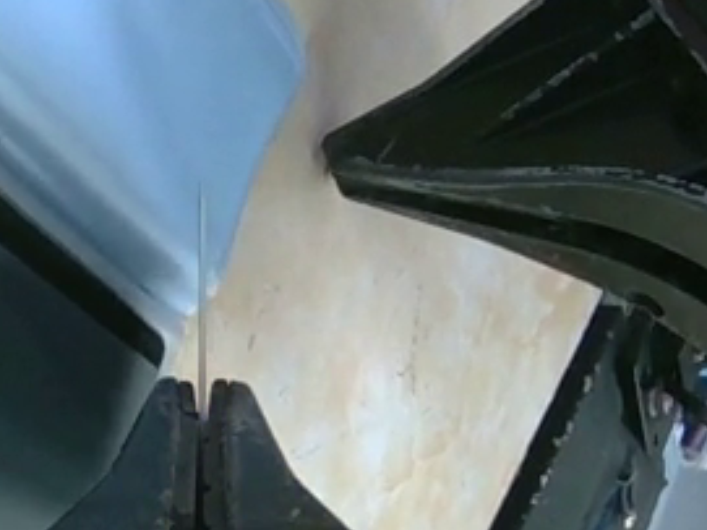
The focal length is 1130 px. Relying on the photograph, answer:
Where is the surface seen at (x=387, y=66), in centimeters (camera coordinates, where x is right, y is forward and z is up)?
(0.8, 30.8, 5.3)

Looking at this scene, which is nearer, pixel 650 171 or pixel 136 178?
pixel 136 178

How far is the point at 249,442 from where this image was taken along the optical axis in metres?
0.118

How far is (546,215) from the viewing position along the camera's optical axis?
256 mm

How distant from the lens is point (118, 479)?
105 millimetres

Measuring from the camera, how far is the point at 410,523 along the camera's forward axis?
34.3 centimetres

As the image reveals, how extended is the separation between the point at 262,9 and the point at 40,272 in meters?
0.079

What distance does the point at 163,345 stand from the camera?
0.218 metres

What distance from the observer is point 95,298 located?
0.655 feet

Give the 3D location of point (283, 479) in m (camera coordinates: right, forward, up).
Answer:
(-0.007, 0.108, -0.020)

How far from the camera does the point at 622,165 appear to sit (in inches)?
9.45

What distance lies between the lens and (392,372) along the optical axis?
1.062ft

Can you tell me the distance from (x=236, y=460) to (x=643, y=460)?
0.446 meters

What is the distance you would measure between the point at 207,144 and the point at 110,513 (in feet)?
0.441

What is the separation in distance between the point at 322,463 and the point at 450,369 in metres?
0.077

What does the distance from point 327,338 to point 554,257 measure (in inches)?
2.44

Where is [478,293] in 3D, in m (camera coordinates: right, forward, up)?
(0.039, 0.372, -0.009)

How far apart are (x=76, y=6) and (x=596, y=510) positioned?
36.2cm

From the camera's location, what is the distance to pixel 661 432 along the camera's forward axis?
0.542 meters
